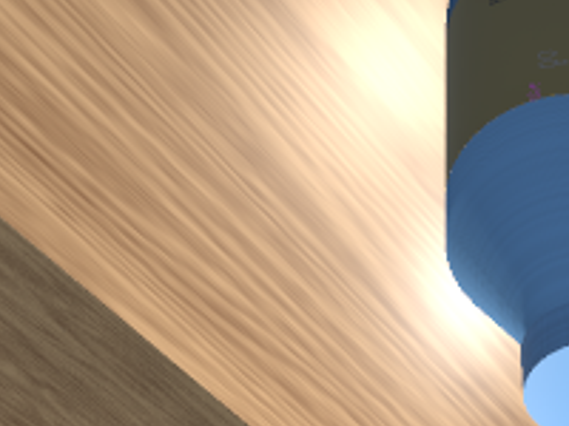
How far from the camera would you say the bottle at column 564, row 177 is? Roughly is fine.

roughly 9 inches

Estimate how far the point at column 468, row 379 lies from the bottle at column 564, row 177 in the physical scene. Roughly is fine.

roughly 9 inches

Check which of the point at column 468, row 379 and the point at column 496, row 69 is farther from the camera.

the point at column 468, row 379

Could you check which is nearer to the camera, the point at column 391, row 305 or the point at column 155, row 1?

the point at column 155, row 1

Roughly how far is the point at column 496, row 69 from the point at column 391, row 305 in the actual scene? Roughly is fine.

roughly 7 inches

